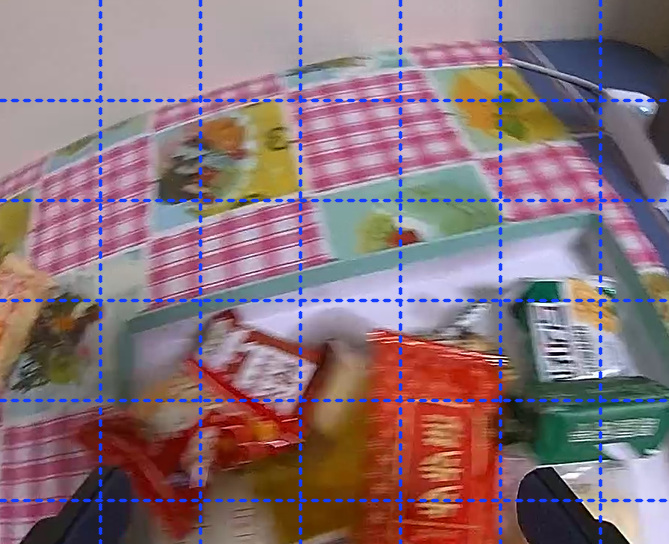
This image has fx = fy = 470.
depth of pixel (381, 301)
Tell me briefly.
About 262 millimetres from the camera.

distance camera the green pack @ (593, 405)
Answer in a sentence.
I'd say 152 millimetres.

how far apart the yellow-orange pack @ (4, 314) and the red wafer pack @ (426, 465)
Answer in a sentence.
They're about 287 millimetres apart.

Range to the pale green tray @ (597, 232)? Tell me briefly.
Somewhere near 248 millimetres.

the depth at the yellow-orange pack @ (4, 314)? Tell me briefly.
Around 263 millimetres.

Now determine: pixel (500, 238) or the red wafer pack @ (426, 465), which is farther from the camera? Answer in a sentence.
I'd go with pixel (500, 238).

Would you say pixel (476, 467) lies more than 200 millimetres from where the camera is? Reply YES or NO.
NO.

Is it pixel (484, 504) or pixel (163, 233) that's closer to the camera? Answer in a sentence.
Pretty sure it's pixel (484, 504).

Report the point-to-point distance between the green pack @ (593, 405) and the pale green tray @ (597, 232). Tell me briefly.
Straight line: 136 millimetres.

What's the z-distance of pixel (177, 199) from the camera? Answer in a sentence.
The camera is 341 millimetres from pixel (177, 199).

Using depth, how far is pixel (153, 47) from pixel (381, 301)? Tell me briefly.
approx 311 millimetres

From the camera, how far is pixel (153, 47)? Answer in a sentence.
It's about 366 millimetres away.

